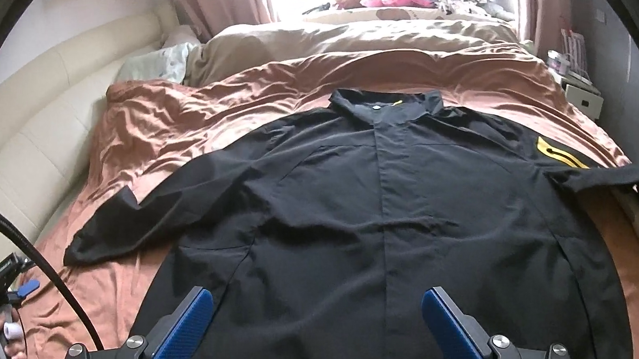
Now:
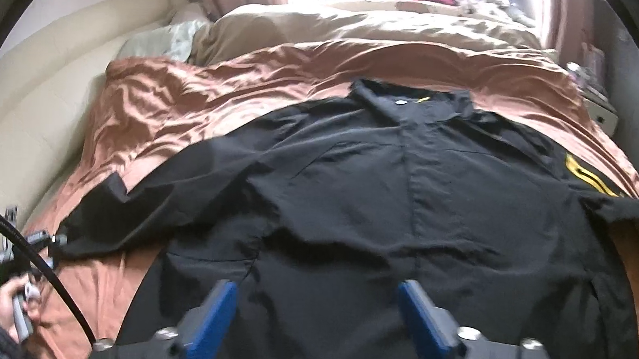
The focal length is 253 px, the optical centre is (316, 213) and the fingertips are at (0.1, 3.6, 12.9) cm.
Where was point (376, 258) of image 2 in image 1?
[349, 235]
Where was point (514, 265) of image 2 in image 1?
[474, 233]
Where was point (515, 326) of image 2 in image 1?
[475, 282]
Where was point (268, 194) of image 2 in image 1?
[261, 193]
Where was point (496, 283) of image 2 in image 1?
[456, 249]
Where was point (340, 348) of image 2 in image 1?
[320, 304]
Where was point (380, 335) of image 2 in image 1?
[352, 291]
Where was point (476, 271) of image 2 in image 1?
[437, 240]
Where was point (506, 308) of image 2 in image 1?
[466, 268]
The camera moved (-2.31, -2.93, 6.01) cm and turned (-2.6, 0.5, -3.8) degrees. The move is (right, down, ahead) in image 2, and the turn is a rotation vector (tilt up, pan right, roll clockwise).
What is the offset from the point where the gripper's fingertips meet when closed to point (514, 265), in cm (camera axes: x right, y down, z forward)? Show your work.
Same point in image 1: (474, 233)
Lens distortion: too large to triangulate
Depth ≈ 19.4 cm
Right of the camera ≈ 20.1 cm
Down from the camera ≈ 5.3 cm
From the fingertips = (right, down, depth) − fingertips = (20.1, 5.3, 19.4) − (0.1, 3.6, 12.9) = (20.0, 1.7, 6.5) cm
Between the fingers? no
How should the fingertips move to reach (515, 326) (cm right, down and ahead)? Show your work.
Same point in image 1: (475, 282)
Lens distortion: too large to triangulate
Depth ≈ 15.5 cm
Right of the camera ≈ 17.8 cm
Down from the camera ≈ 10.0 cm
From the fingertips = (right, down, depth) − fingertips = (17.8, 10.0, 15.5) − (0.1, 3.6, 12.9) = (17.7, 6.4, 2.6) cm
Between the fingers? no
